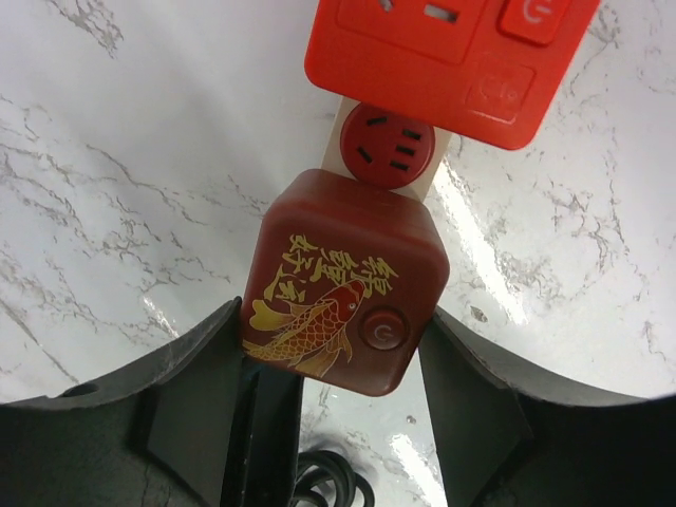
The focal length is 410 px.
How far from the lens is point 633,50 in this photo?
7.00 inches

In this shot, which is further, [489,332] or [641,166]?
[489,332]

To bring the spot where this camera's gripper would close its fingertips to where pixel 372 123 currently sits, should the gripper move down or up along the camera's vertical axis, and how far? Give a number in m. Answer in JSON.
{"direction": "up", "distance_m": 0.071}

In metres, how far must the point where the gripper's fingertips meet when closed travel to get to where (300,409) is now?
0.056

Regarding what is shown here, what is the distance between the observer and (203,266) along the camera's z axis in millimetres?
225

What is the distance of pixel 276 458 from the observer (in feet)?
0.549

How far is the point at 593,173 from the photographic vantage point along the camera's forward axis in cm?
19.7

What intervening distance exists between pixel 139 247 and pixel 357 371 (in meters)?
0.153

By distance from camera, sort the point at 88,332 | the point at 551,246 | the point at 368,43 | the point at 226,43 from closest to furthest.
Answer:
1. the point at 368,43
2. the point at 226,43
3. the point at 551,246
4. the point at 88,332

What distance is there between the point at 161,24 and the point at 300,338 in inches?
6.19

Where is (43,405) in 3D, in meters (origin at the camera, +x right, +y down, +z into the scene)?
(-0.044, 0.023, 0.062)

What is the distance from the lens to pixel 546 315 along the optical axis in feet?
0.735

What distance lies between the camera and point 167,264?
22.6cm

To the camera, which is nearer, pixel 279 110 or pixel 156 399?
pixel 156 399

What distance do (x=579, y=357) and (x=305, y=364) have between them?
0.593ft

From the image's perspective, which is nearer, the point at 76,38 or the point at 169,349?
the point at 169,349

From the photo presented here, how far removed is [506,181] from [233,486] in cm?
17.7

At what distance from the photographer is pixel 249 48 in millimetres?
186

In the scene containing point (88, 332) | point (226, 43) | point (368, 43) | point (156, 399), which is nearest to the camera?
point (156, 399)

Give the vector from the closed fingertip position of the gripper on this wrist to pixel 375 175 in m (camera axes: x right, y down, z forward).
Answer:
(0.018, -0.052, 0.017)

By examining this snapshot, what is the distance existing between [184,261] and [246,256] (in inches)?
1.38

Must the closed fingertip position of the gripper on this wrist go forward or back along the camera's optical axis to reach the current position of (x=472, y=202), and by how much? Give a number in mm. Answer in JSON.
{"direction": "forward", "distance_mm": 56}

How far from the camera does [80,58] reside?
191 mm

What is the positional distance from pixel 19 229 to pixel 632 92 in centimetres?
31.5

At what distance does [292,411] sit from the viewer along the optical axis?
0.176 metres

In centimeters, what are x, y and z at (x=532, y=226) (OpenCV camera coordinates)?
(9.9, -1.4, 20.7)

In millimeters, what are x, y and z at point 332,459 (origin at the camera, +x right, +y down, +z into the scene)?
(-2, 127, 254)
